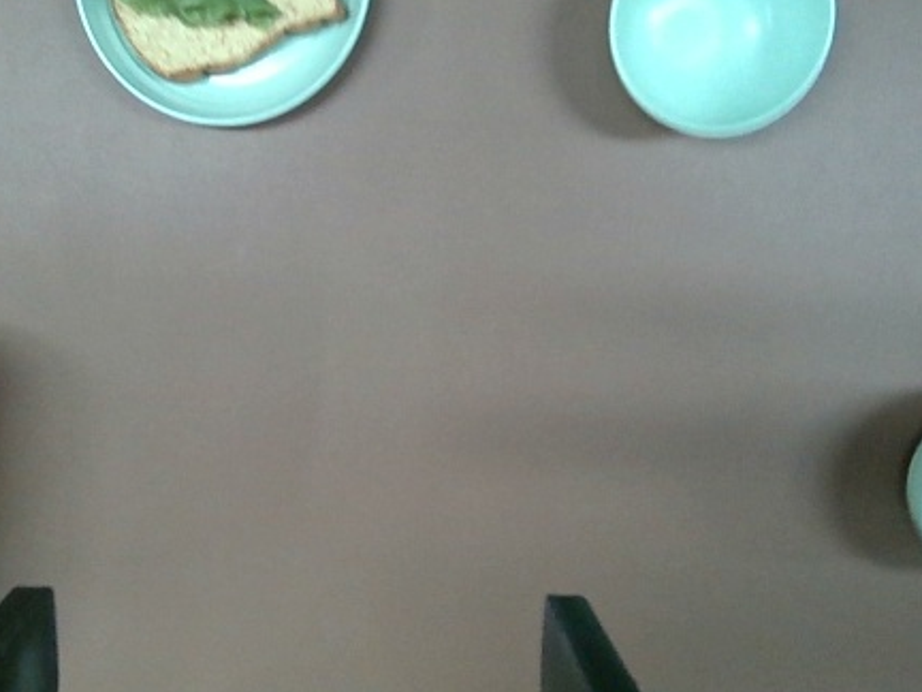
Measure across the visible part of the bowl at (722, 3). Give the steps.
Physical size ≈ 13.5 cm
Opposite edges: (611, 4), (833, 32)
Size in pixels = √((833 − 611)² + (32 − 4)²) = 224 px
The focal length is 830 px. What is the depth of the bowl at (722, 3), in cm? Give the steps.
Depth = focal length × physical size ÷ size in pixels = 830 × 13.5 ÷ 224 = 50.0 cm
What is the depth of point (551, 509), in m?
0.613
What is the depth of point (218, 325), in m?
0.606
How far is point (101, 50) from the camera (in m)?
0.555
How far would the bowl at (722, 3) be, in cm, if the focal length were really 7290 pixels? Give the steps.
Depth = focal length × physical size ÷ size in pixels = 7290 × 13.5 ÷ 224 = 439.4 cm
